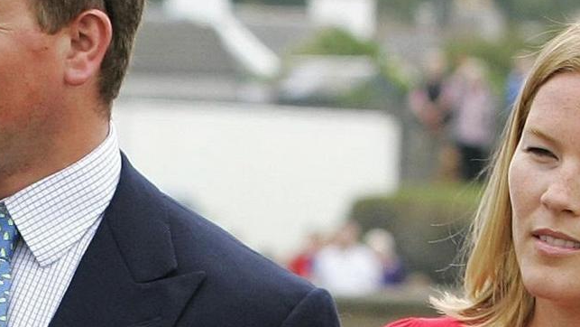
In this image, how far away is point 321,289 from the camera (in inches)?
129

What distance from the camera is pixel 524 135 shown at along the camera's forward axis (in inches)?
128

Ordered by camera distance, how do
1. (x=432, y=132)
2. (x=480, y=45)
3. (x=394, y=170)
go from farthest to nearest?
(x=480, y=45) > (x=394, y=170) > (x=432, y=132)

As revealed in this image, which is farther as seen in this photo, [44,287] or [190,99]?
[190,99]

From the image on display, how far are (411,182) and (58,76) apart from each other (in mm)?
28875

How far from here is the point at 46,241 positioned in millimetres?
3285

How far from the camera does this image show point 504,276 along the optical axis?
337cm

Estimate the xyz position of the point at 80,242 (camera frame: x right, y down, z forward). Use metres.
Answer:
(-0.37, 0.14, 3.33)

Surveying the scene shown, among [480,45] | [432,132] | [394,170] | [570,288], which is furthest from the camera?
[480,45]

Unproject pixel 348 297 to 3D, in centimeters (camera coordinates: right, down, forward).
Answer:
(28, 65, 920)

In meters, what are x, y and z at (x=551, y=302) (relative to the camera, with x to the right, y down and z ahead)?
(0.44, 0.24, 3.25)

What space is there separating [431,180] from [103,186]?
1049 inches

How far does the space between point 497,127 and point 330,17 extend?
187 ft

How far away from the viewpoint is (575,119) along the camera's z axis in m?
3.18

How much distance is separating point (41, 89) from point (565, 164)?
0.89m

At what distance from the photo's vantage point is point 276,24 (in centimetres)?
7197

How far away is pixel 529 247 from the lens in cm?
319

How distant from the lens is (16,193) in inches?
130

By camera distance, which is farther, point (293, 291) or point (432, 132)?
point (432, 132)

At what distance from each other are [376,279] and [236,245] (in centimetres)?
1576

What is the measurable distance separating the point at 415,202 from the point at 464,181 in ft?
11.9

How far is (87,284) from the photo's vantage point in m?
3.25
